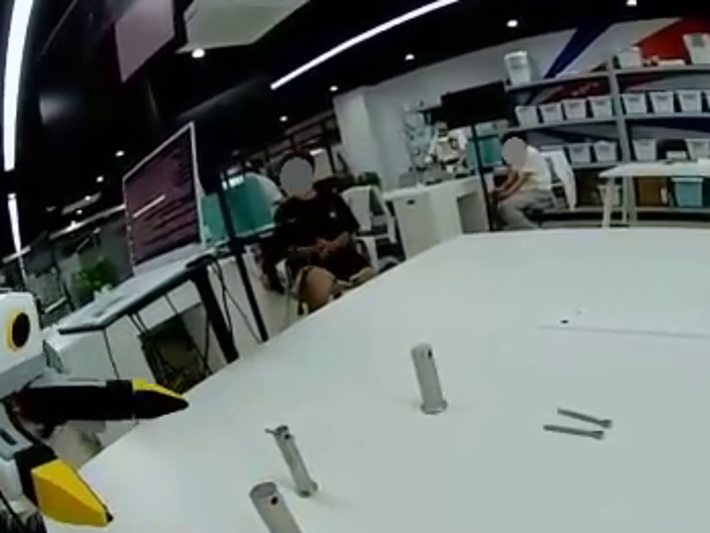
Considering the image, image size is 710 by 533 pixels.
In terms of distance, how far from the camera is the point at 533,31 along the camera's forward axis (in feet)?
15.834

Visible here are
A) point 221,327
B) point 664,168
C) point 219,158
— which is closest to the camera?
point 221,327

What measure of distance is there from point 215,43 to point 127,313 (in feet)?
11.142

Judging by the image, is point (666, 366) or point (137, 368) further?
point (137, 368)

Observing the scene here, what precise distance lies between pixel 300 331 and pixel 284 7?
3093 mm

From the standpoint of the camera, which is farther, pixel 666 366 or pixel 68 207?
pixel 68 207

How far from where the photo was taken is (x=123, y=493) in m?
0.382

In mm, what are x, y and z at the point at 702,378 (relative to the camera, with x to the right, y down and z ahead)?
(320, 87, 297)

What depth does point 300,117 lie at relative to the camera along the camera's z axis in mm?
6533

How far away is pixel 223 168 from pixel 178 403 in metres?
1.849

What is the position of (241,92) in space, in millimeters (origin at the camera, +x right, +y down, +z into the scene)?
(-539, -836, 1893)

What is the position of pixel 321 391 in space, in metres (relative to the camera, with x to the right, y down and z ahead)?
(-0.041, 0.145, 0.497)

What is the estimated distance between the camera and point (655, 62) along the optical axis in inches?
143.06

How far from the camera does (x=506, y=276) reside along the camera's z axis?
0.744m

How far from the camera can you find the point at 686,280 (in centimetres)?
52.2

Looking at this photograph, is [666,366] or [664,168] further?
[664,168]

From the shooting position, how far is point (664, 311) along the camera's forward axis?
44.9cm

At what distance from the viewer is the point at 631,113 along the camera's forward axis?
3970 mm

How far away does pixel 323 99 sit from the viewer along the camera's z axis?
637.5cm

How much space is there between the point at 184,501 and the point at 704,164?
3.713 meters

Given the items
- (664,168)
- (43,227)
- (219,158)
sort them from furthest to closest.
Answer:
(43,227) > (664,168) > (219,158)

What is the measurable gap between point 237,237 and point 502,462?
6.006ft

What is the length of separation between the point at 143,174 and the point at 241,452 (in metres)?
0.695
